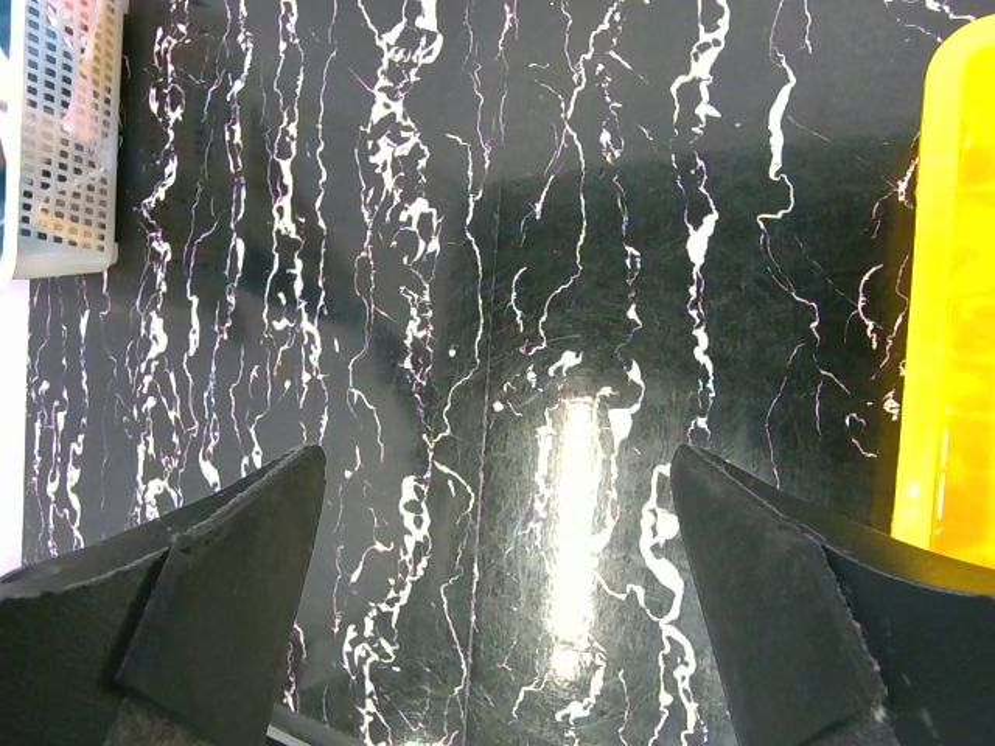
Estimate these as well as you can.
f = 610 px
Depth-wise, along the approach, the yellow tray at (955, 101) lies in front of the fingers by 14.1 centimeters.
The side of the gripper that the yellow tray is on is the right.
